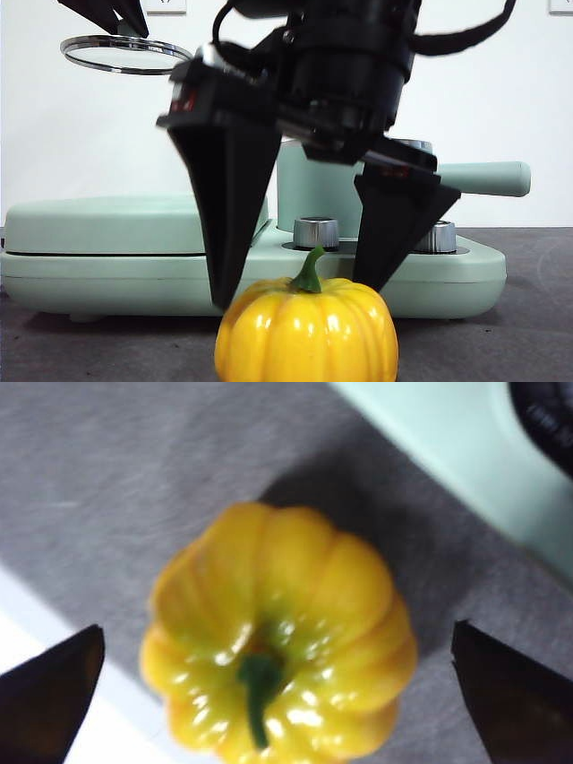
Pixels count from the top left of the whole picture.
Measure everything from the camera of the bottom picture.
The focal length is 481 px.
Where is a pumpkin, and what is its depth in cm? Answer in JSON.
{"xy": [280, 638], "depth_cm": 12.5}
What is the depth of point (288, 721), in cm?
12.8
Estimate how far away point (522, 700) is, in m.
0.09
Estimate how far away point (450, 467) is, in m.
0.10
